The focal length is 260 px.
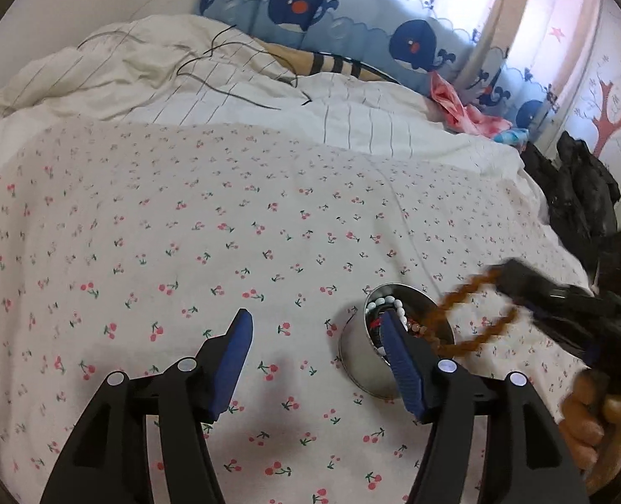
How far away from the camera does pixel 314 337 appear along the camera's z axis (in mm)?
220

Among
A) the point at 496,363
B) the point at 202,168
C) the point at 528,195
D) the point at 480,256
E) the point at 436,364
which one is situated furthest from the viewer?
the point at 528,195

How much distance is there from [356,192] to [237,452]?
0.356m

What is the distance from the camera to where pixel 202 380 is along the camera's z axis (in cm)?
7.3

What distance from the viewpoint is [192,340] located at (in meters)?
0.181

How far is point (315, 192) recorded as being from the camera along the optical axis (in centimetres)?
35.6

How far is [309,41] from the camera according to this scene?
0.699 m

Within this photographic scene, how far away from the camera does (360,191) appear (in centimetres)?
38.3

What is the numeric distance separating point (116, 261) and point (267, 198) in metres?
0.192

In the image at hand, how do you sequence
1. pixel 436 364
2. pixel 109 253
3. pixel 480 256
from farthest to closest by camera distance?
pixel 480 256 → pixel 109 253 → pixel 436 364

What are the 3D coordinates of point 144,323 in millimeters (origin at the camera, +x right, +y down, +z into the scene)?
(-136, 59, 177)

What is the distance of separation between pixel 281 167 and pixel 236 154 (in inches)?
2.89

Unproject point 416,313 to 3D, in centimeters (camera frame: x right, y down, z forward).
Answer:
(10.6, 6.2, 24.1)

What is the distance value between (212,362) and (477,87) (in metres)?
1.183

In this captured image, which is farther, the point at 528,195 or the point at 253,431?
the point at 528,195

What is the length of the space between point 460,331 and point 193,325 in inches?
10.87

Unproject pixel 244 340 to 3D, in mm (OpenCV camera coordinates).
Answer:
(-30, 39, 109)

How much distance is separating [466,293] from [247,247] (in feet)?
0.668

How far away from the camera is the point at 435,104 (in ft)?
2.556

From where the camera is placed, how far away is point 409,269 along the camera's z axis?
0.300 metres

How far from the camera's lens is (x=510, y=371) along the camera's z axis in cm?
23.0
